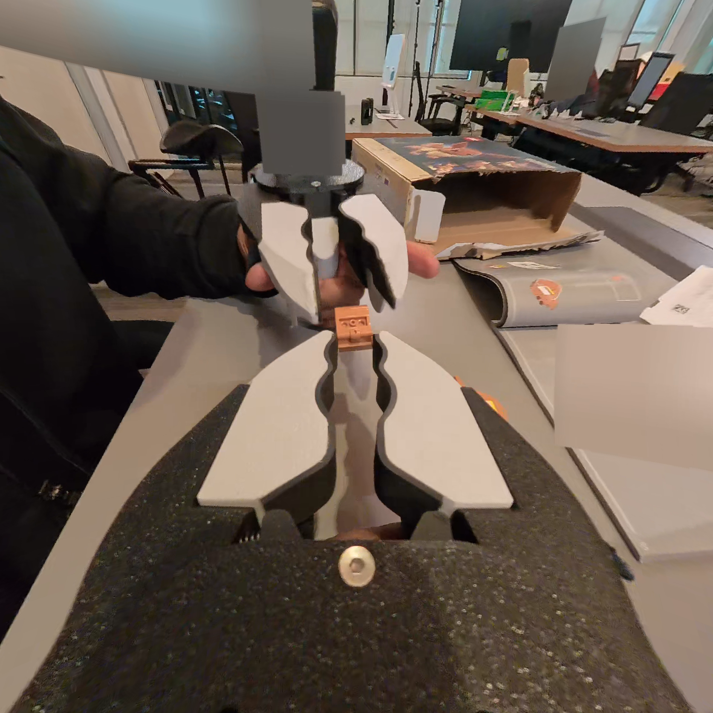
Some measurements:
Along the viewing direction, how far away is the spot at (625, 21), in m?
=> The distance between the lens and the spot at (625, 21) is 4.75 m.
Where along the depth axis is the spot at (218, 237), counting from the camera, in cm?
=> The spot at (218, 237) sits 29 cm from the camera.
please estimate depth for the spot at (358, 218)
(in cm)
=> The range from the camera to the spot at (358, 218) is 17 cm.
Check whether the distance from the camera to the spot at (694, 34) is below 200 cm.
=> No
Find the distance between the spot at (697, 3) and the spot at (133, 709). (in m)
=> The Euclidean distance from the spot at (697, 3) to the spot at (133, 709) measures 8.69 m.
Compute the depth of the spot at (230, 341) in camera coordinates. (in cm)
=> In camera coordinates, the spot at (230, 341) has a depth of 27 cm.
